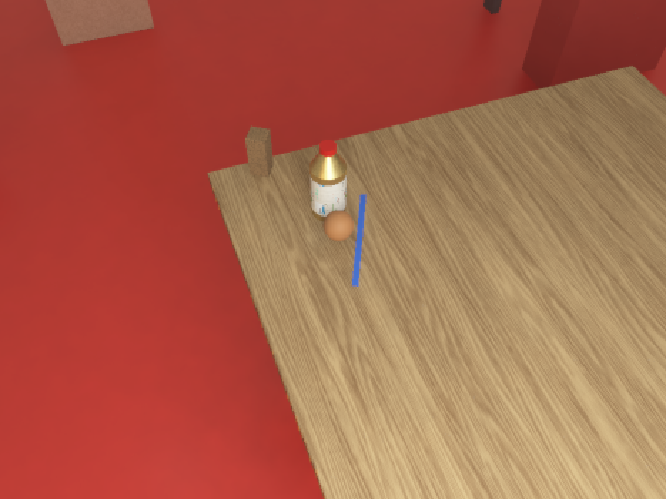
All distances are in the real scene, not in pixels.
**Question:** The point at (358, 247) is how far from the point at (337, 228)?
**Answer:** 58 mm

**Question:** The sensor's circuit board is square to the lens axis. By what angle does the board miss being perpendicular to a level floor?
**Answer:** 51 degrees

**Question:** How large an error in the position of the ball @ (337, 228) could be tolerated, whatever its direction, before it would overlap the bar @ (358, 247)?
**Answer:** 14 mm

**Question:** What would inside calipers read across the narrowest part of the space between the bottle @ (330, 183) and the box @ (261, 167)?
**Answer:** 115 mm

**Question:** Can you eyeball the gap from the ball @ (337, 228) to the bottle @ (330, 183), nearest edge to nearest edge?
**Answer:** 8 mm

